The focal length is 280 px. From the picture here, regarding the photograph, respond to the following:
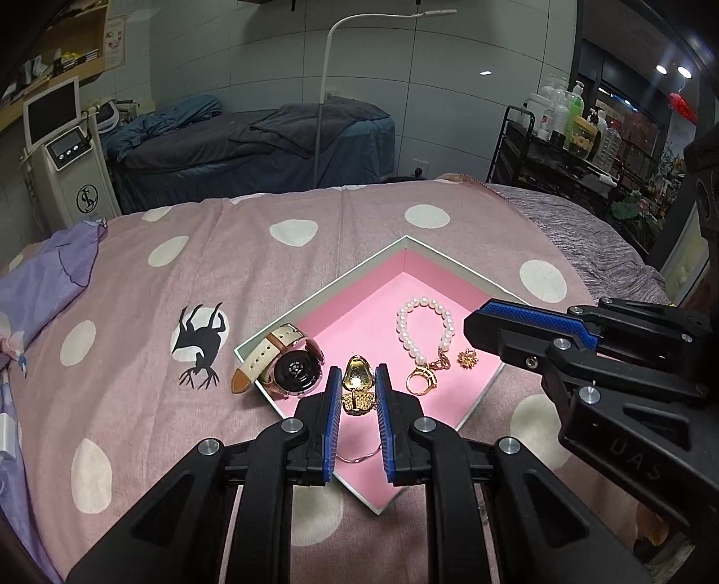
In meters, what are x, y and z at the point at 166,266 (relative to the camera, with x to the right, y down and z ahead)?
(-0.260, -0.048, 0.303)

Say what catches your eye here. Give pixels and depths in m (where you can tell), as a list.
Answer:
- open box (453, 265): 0.248 m
- gold locket (358, 380): 0.121 m
- small gold flower stud (468, 359): 0.225 m
- dotted bed cover (250, 278): 0.296 m
- pearl bracelet (425, 331)
- watch (295, 371): 0.217 m

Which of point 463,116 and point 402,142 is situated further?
point 402,142

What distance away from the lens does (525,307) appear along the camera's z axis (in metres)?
0.109

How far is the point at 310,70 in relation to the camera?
3.496ft

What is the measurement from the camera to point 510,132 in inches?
30.03

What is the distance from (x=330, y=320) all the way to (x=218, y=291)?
138 mm

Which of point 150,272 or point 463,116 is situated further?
point 463,116

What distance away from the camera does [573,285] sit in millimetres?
274

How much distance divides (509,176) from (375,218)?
0.618 metres

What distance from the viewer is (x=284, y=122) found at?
708mm

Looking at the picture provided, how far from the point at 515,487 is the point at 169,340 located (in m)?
0.295

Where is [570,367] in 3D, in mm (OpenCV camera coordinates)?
(65, 20, 65)

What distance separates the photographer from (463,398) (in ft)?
0.673

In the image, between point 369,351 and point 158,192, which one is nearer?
point 369,351

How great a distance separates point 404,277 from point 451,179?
0.321 m

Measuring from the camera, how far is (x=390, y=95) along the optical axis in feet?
3.460

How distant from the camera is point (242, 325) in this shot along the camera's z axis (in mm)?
253
